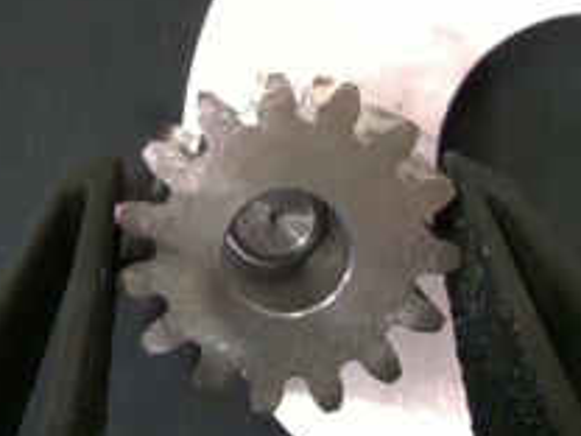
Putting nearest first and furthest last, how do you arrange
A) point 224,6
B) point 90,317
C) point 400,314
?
1. point 90,317
2. point 400,314
3. point 224,6

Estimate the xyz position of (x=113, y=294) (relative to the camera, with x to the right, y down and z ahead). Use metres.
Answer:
(-0.021, 0.009, 0.106)

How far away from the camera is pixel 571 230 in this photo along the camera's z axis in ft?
0.564

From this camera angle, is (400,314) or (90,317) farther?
(400,314)

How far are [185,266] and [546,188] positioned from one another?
8.8 centimetres

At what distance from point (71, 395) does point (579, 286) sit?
0.181 ft

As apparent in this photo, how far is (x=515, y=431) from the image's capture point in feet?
0.315

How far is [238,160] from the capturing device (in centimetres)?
10.7

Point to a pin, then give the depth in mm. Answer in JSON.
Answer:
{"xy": [280, 233], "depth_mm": 124}

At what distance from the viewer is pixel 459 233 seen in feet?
0.380

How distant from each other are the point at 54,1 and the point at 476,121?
0.264 ft

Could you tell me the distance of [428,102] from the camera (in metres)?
0.164

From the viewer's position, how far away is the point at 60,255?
0.341ft

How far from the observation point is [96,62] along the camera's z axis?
6.48 inches

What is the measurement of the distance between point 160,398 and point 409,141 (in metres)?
0.085

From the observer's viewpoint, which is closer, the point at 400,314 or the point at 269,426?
the point at 400,314

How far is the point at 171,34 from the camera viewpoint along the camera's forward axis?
0.166 metres

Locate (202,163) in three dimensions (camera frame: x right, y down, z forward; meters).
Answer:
(-0.011, -0.006, 0.107)
